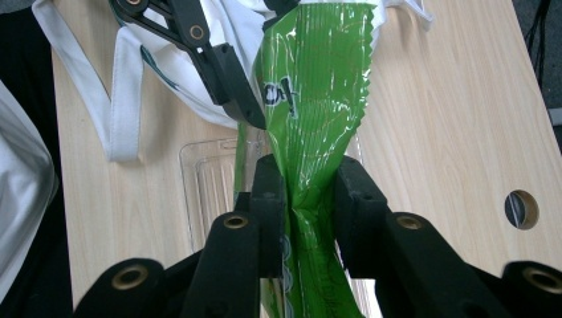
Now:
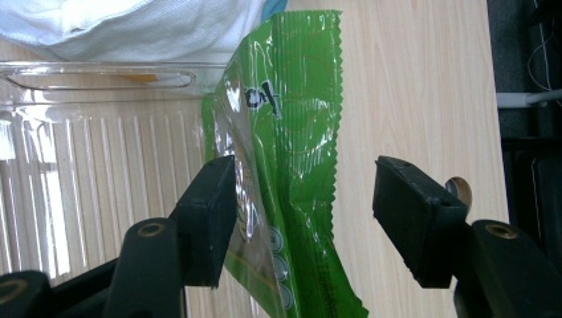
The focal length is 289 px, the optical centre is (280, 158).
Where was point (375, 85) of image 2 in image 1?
[431, 121]
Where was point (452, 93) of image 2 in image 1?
[502, 120]
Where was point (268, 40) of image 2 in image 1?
moved
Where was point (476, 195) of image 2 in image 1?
[543, 206]
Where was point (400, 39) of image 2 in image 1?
[448, 83]
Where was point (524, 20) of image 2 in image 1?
out of view
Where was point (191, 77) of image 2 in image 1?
hidden
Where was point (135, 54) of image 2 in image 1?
hidden
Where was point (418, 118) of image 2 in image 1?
[472, 143]
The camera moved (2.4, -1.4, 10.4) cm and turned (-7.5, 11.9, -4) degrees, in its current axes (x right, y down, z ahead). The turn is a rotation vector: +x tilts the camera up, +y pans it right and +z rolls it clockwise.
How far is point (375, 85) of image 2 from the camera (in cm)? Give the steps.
In image 1: (431, 121)
Lens distortion: small
With the camera's turn undone = (431, 121) rotated by (7.5, -11.9, 4) degrees = (367, 94)
Parallax in y = 94 - 85 = 9 px, too small to triangulate
Depth: about 27.9 cm
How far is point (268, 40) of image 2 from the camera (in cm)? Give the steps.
In image 1: it moved, so can't triangulate
Depth: about 9.1 cm
